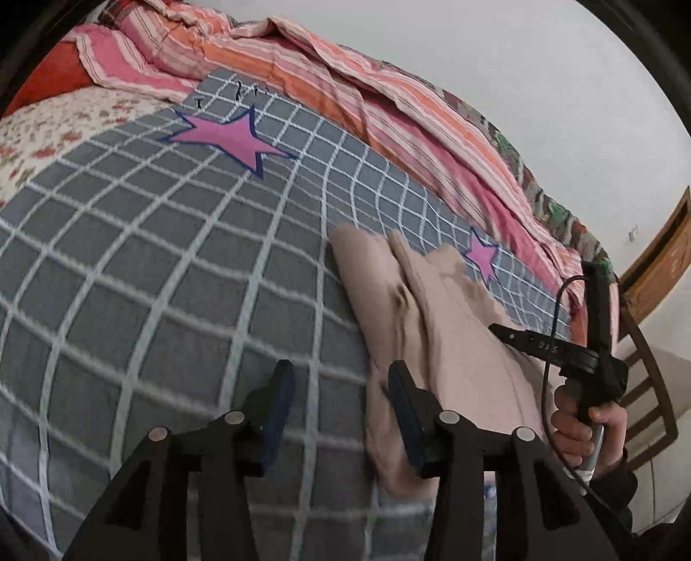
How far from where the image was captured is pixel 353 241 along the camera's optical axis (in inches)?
7.47

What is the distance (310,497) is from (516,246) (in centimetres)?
59.2

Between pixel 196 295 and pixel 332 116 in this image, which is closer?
pixel 196 295

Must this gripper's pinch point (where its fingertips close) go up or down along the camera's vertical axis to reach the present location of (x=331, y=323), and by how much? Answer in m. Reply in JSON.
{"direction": "up", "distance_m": 0.021}

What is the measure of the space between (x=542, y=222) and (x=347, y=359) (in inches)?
29.91

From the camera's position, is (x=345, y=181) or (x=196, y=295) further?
(x=345, y=181)

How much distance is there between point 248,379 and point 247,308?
38 mm

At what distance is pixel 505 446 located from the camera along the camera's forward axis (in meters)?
0.063

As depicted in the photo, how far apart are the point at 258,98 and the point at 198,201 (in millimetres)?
271

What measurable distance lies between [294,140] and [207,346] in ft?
1.090

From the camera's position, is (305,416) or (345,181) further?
(345,181)

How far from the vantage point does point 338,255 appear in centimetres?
19.5

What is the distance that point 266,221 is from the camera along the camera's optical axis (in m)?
0.187

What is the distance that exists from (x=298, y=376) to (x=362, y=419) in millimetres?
42

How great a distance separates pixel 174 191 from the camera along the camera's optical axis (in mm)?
153

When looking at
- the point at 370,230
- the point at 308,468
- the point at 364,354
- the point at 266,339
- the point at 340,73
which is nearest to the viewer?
the point at 308,468

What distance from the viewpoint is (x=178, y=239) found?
13.1 cm

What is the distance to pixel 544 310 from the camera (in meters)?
0.521

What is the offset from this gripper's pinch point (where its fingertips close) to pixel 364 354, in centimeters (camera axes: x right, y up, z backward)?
(1.4, 0.2, -2.9)

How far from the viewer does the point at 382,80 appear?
336mm

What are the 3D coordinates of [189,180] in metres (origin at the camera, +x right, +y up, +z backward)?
(-0.120, 0.094, -0.169)

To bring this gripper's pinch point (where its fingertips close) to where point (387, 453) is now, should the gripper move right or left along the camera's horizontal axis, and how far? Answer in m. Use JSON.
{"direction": "right", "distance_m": 0.023}

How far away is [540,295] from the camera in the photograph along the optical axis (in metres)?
0.513

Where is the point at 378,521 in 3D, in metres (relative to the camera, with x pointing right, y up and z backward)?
(0.020, -0.120, -0.106)

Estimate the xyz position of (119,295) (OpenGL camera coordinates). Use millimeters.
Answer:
(-103, 2, -92)

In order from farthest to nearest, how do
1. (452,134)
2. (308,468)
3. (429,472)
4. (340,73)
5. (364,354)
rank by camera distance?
1. (452,134)
2. (340,73)
3. (364,354)
4. (308,468)
5. (429,472)

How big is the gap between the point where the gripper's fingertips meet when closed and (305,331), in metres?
0.029
